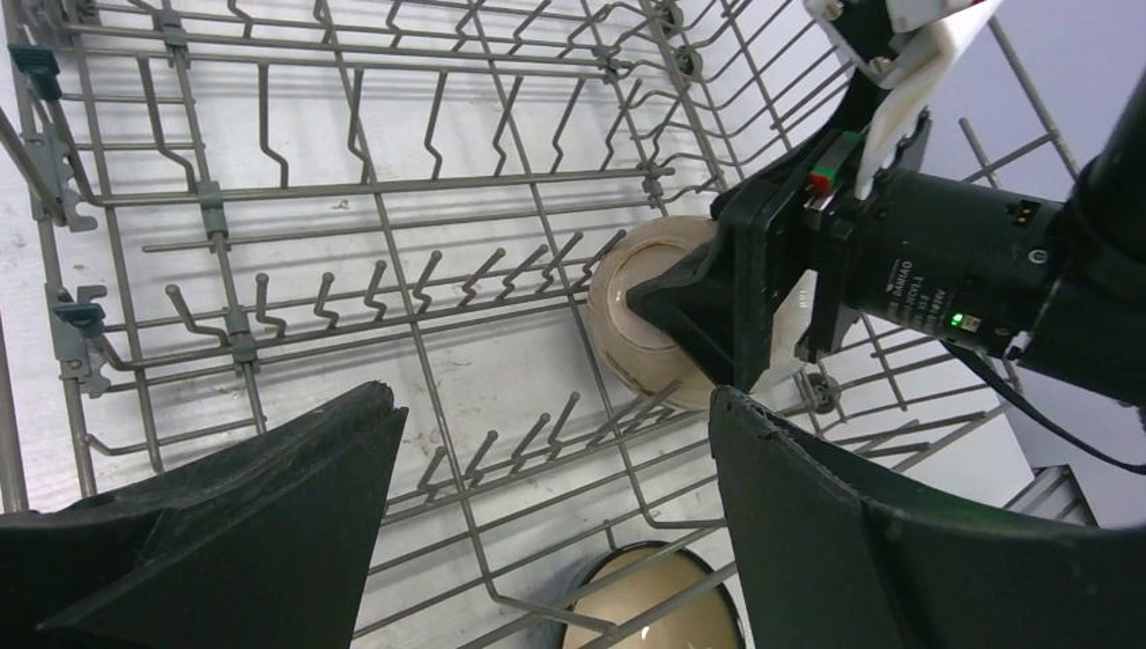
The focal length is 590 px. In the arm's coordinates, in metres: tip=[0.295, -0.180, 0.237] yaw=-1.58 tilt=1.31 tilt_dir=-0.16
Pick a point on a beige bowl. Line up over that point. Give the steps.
Beige bowl: at (706, 622)
Spot straight below the gripper: (376, 490)
Gap right in the picture ~ 0.194 m
Gap up in the picture ~ -0.070 m
Picture right, in the arm's axes = (cos(yaw), sin(yaw)) = (cos(-1.58), sin(-1.58)) = (-0.009, -1.000)
Picture up, in the arm's axes = (-sin(yaw), cos(yaw)) = (1.000, -0.009)
Move = gap right * picture right + gap up * picture up = 0.194 * (-0.009, -1.000) + (-0.070) * (1.000, -0.009) = (-0.072, -0.193) m
Goal = tip + move = (0.295, -0.180) + (-0.072, -0.193) = (0.223, -0.373) m
Length of the move = sqrt((-0.072)**2 + (-0.193)**2) = 0.206 m
Already lined up (within 0.02 m)? 0.206 >= 0.02, so no
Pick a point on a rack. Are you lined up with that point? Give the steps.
Rack: at (356, 181)
Spot straight below the gripper: (376, 490)
Gap right in the picture ~ -0.039 m
Gap up in the picture ~ 0.197 m
Picture right, in the arm's axes = (cos(yaw), sin(yaw)) = (cos(-1.58), sin(-1.58)) = (-0.009, -1.000)
Picture up, in the arm's axes = (-sin(yaw), cos(yaw)) = (1.000, -0.009)
Move = gap right * picture right + gap up * picture up = -0.039 * (-0.009, -1.000) + 0.197 * (1.000, -0.009) = (0.197, 0.037) m
Goal = tip + move = (0.295, -0.180) + (0.197, 0.037) = (0.492, -0.143) m
Length of the move = sqrt(0.197**2 + 0.037**2) = 0.200 m
Lined up (within 0.02 m)? 0.200 >= 0.02, so no
